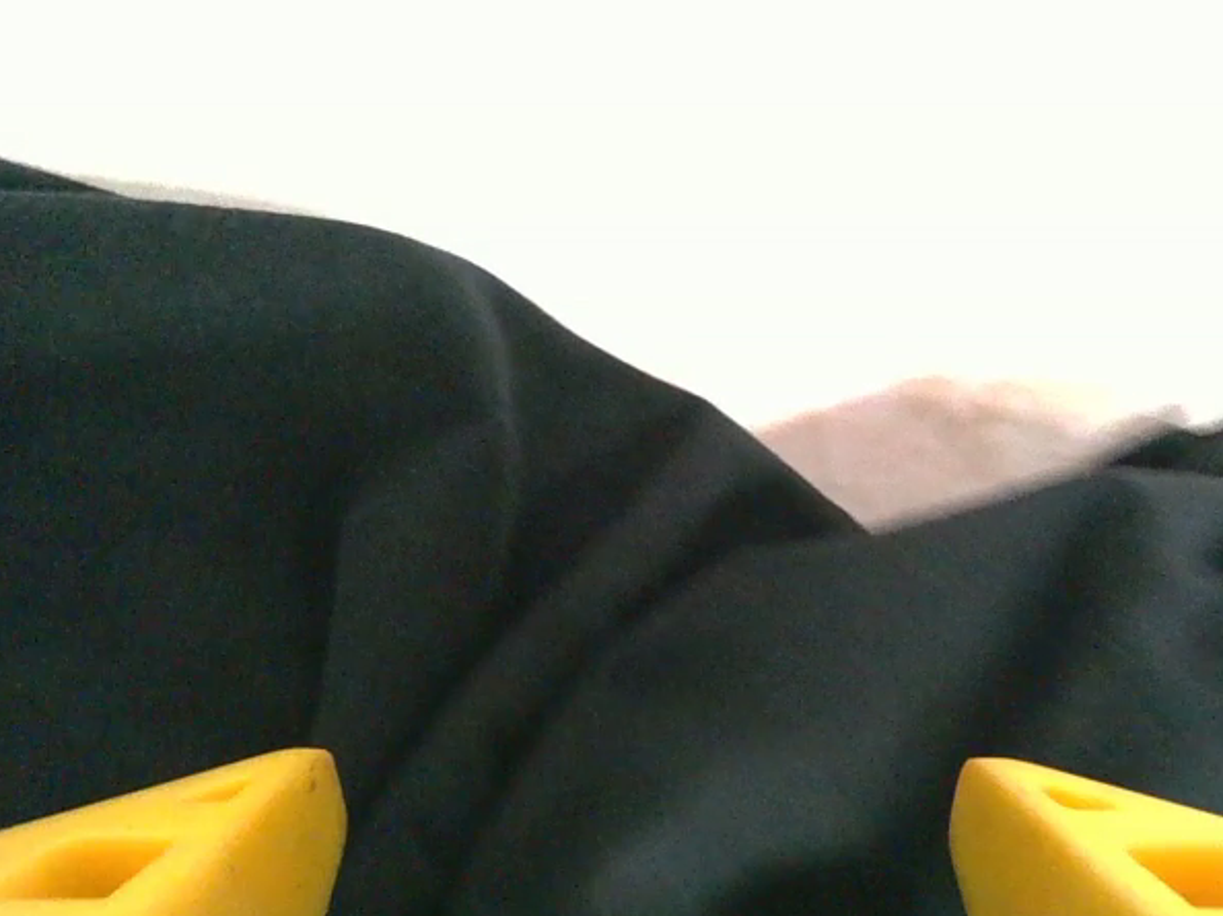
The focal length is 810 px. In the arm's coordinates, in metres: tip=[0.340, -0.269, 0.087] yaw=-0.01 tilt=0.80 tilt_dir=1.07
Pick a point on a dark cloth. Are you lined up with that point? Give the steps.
Dark cloth: pixel (647, 715)
Where the gripper would land, going straight down: (576, 776)
Error right in the picture ≈ 0.011 m
Error up in the picture ≈ 0.008 m
Picture right, in the arm's axes = (cos(yaw), sin(yaw)) = (cos(-0.01), sin(-0.01)) = (1.000, -0.010)
Picture up, in the arm's axes = (-sin(yaw), cos(yaw)) = (0.010, 1.000)
Move = error right × picture right + error up × picture up = 0.011 × (1.000, -0.010) + 0.008 × (0.010, 1.000) = (0.011, 0.008) m
Goal = tip + move = (0.340, -0.269) + (0.011, 0.008) = (0.351, -0.261) m
Length of the move = √(0.011² + 0.008²) = 0.014 m
Lined up (within 0.02 m)? 0.014 < 0.02, so yes
